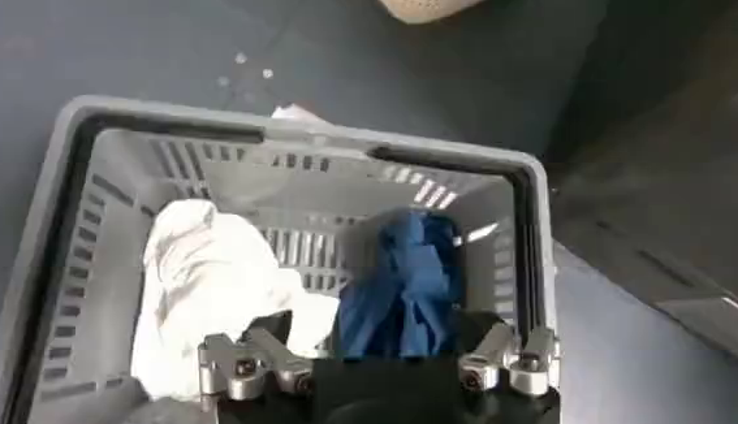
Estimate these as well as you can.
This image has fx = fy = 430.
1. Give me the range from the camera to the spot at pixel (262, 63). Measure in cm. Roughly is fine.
Approximately 51 centimeters.
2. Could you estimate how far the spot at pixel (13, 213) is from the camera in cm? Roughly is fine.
Approximately 42 centimeters.
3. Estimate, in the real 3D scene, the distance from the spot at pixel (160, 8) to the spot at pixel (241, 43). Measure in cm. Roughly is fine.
Approximately 11 centimeters.
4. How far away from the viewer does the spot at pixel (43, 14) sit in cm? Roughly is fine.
Approximately 48 centimeters.
